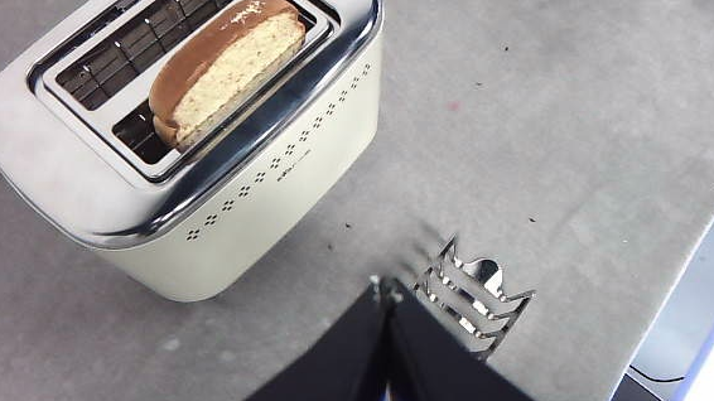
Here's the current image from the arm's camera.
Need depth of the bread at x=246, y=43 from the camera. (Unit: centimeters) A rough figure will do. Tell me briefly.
The bread at x=246, y=43 has a depth from the camera of 32 cm.
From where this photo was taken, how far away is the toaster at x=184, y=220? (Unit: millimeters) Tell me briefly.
From the lens, the toaster at x=184, y=220 is about 332 mm away.
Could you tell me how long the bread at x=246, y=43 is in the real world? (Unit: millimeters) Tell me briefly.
At its longest, the bread at x=246, y=43 measures roughly 106 mm.
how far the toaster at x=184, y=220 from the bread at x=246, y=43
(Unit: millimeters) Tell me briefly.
distance from the toaster at x=184, y=220 to the bread at x=246, y=43 is roughly 108 mm
